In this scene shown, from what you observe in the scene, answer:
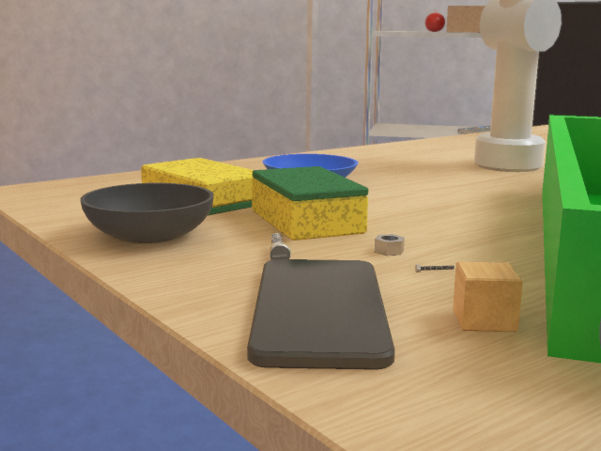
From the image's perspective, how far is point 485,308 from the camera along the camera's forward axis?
1.289 feet

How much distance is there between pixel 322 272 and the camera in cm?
46.4

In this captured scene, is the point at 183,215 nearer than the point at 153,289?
No

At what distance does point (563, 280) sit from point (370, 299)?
4.24 inches

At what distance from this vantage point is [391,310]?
425 millimetres

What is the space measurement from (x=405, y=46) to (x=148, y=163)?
139.2 cm

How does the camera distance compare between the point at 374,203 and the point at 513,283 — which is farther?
the point at 374,203

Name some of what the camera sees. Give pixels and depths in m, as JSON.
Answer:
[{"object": "bolt", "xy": [279, 248], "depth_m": 0.497}, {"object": "cube", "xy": [487, 296], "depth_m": 0.391}]

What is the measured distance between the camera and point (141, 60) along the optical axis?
3.648m

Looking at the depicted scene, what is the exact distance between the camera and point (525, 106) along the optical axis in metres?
0.829

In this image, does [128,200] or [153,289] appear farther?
[128,200]

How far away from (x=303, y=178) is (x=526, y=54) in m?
0.355

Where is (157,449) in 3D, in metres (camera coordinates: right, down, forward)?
(-0.332, 0.519, 1.729)

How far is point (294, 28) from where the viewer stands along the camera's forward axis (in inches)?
136.49

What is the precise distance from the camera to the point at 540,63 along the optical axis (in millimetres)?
1629

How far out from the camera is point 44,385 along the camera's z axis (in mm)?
2027

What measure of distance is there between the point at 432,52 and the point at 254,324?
3.168 meters

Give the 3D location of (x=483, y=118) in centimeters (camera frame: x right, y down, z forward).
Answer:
(83.3, -48.6, 340.5)
